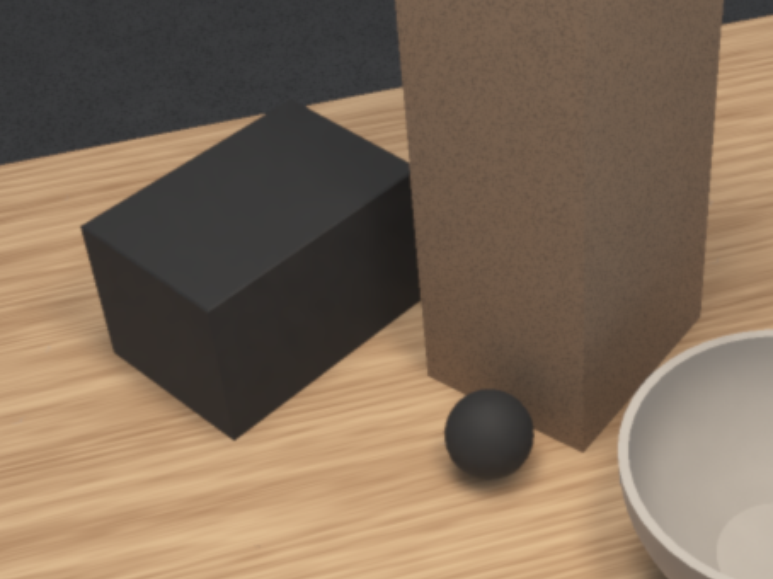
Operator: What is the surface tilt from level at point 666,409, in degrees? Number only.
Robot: 74
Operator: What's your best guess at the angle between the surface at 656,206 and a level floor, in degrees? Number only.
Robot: 90
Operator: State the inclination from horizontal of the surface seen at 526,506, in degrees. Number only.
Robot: 0
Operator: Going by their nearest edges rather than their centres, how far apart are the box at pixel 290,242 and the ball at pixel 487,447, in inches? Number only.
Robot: 2.8
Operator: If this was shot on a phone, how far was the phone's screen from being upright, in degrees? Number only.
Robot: 42
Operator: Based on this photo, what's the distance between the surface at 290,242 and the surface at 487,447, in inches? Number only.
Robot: 4.5
